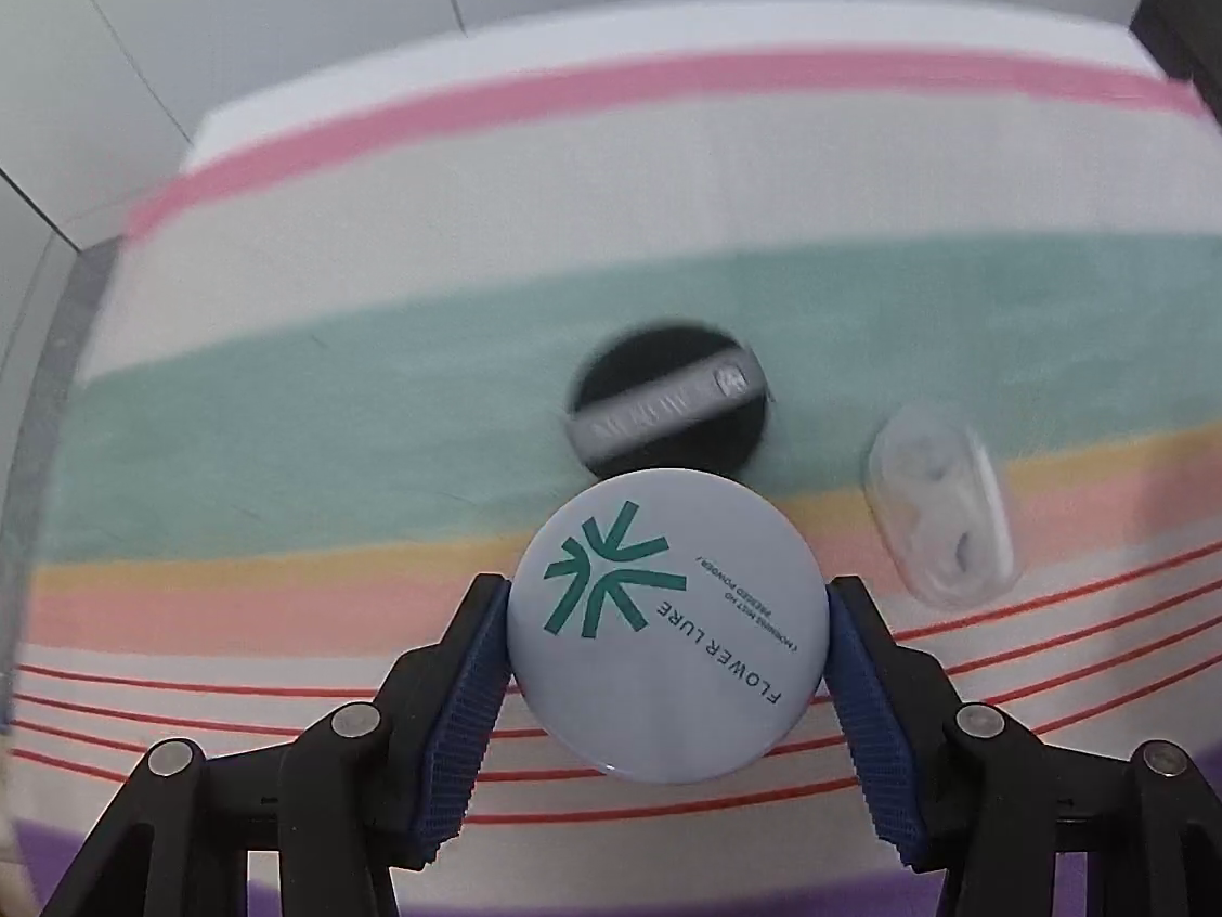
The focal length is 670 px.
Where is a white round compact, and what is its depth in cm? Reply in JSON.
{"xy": [670, 608], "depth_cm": 10.6}
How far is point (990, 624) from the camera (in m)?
0.17
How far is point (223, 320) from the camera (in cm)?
22.1
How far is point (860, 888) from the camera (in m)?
0.14
